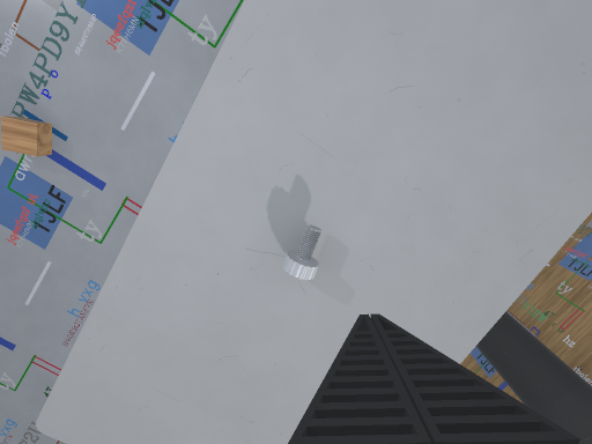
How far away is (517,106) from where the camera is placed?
10.38 inches

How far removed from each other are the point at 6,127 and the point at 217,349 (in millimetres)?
246

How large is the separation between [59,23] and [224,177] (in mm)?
159

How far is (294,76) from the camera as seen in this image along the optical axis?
25.7 cm

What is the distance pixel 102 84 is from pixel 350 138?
0.194 metres

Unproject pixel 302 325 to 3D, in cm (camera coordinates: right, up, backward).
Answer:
(0.6, -9.6, -31.5)

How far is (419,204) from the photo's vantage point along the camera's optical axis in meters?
0.284

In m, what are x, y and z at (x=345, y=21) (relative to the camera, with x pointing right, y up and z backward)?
(0.036, 0.145, -0.247)

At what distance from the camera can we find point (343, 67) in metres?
0.255

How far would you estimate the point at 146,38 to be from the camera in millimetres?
249

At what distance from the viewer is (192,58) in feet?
0.830

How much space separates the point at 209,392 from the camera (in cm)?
33.5

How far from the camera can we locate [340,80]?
0.845 feet

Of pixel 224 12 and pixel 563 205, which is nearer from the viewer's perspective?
pixel 224 12

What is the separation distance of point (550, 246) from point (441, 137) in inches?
5.57

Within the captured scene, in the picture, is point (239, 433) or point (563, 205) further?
point (239, 433)

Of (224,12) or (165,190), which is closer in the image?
(224,12)

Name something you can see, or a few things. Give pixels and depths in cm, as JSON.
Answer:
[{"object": "bolt", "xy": [303, 259], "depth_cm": 27.7}, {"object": "block", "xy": [26, 135], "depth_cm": 25.2}]
